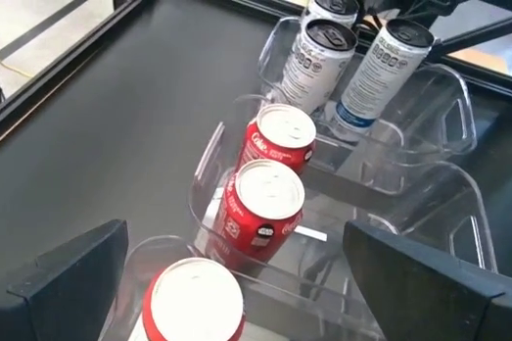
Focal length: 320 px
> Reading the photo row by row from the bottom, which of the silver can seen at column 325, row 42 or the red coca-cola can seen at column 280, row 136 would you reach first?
the red coca-cola can
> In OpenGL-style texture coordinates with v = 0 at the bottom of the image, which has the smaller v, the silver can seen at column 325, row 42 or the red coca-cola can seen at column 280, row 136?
the red coca-cola can
